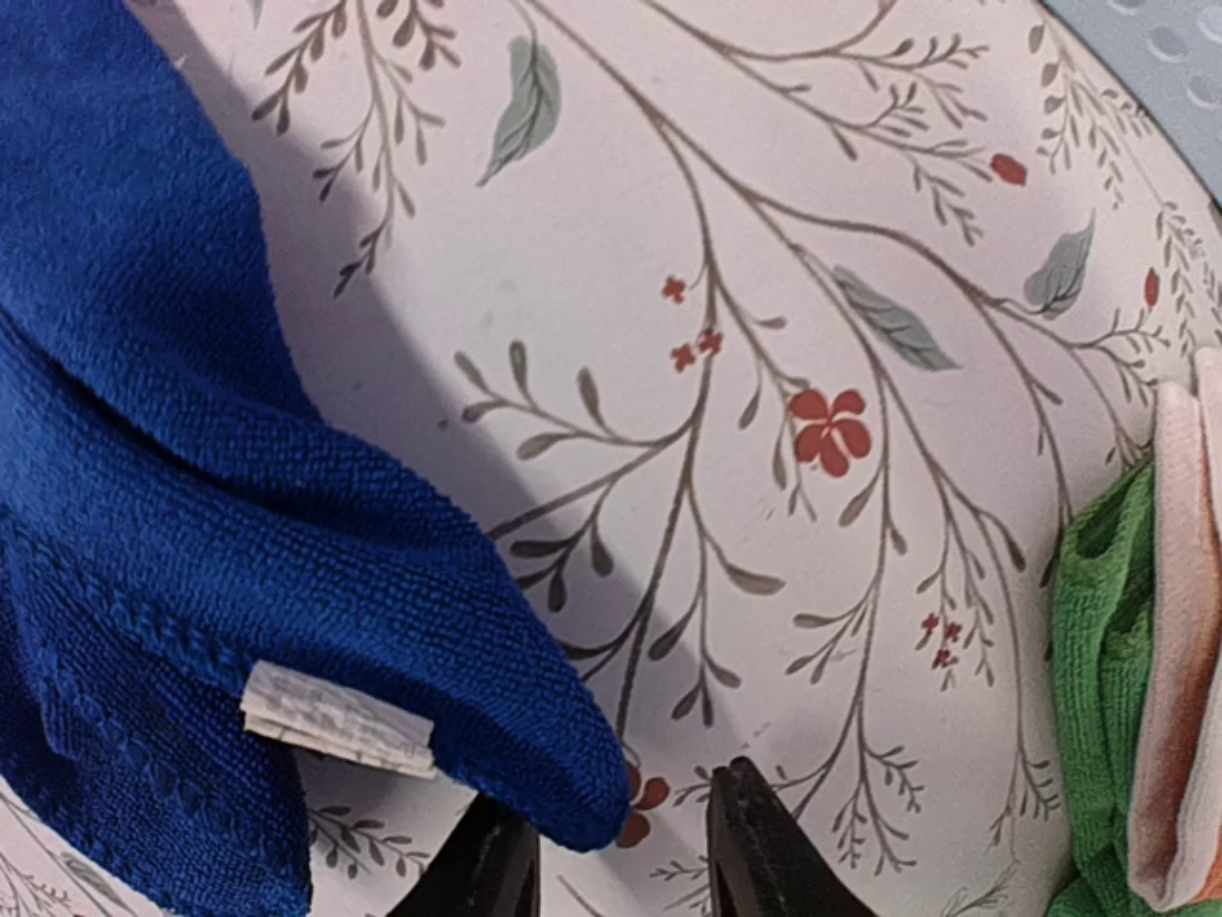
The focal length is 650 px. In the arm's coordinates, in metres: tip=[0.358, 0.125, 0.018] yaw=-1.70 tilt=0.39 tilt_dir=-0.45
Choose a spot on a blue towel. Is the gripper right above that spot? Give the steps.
Blue towel: at (197, 533)
Going straight down, the gripper lands at: (622, 787)
Offset right in the picture ~ -0.051 m
Offset up in the picture ~ 0.046 m
Picture right, in the arm's axes = (cos(yaw), sin(yaw)) = (cos(-1.70), sin(-1.70)) = (-0.129, -0.992)
Picture up, in the arm's axes = (-sin(yaw), cos(yaw)) = (0.992, -0.129)
Move = offset right * picture right + offset up * picture up = -0.051 * (-0.129, -0.992) + 0.046 * (0.992, -0.129) = (0.052, 0.045) m
Goal = tip + move = (0.358, 0.125) + (0.052, 0.045) = (0.410, 0.170) m
Length of the move = sqrt(0.052**2 + 0.045**2) = 0.069 m
Lined up (within 0.02 m)? 0.069 >= 0.02, so no
